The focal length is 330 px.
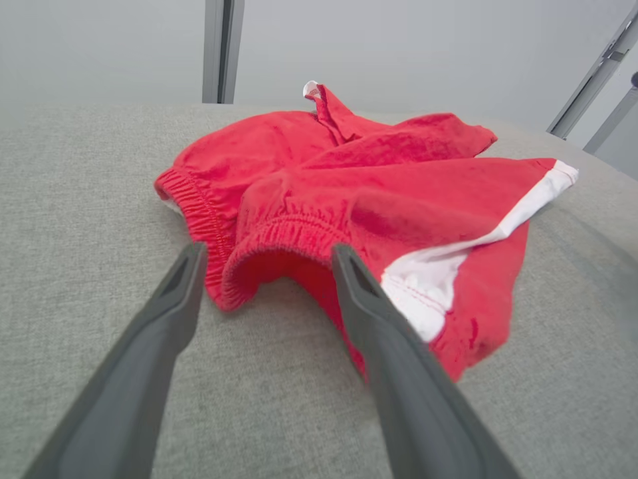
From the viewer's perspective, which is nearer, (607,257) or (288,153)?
(288,153)

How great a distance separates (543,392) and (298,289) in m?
0.136

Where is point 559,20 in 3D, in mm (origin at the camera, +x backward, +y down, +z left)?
(-787, -515, -568)

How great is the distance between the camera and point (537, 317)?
0.214 m

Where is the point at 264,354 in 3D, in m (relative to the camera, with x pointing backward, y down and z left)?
(-0.147, 0.052, 0.024)

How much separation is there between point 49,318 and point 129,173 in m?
0.113

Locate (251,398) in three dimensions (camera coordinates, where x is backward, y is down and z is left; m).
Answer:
(-0.133, 0.065, 0.028)

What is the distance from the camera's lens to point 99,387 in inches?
2.20

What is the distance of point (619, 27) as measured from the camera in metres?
0.864

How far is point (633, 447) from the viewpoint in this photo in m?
0.172

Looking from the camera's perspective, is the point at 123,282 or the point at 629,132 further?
the point at 629,132

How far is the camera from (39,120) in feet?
0.768

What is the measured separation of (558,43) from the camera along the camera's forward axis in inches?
32.73

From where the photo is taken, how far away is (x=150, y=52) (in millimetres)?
506

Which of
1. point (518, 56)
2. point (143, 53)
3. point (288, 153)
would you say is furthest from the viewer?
point (518, 56)

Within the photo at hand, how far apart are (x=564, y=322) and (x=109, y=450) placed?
25.2 cm

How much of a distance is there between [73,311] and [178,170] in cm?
8.7

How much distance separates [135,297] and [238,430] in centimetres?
7.5

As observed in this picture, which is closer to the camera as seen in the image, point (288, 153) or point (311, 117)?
point (288, 153)

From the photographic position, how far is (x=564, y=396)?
7.12 inches

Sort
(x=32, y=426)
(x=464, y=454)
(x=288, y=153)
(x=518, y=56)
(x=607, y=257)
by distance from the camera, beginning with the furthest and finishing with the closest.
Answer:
(x=518, y=56) > (x=607, y=257) > (x=288, y=153) > (x=32, y=426) > (x=464, y=454)

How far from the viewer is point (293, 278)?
17.6 centimetres
